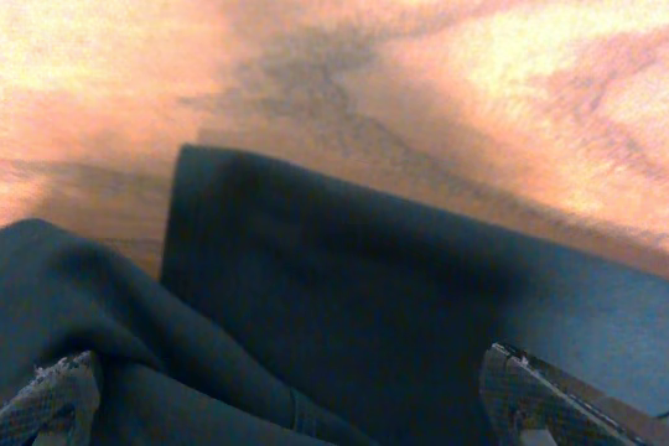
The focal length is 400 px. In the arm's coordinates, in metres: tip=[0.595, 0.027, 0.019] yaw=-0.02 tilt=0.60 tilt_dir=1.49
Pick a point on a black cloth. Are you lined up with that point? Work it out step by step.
Black cloth: at (335, 299)
Going straight down, the gripper lands at: (286, 349)
Offset right in the image ≈ 0.015 m
Offset up in the image ≈ 0.014 m
Image right, in the arm's axes = (cos(yaw), sin(yaw)) = (cos(-0.02), sin(-0.02)) = (1.000, -0.020)
Image up, in the arm's axes = (-sin(yaw), cos(yaw)) = (0.020, 1.000)
Move = offset right · image right + offset up · image up = 0.015 · (1.000, -0.020) + 0.014 · (0.020, 1.000) = (0.015, 0.014) m
Goal = tip + move = (0.595, 0.027) + (0.015, 0.014) = (0.610, 0.041) m
Distance to move = √(0.015² + 0.014²) = 0.021 m
Lined up (within 0.02 m)? 0.021 ≥ 0.02, so no
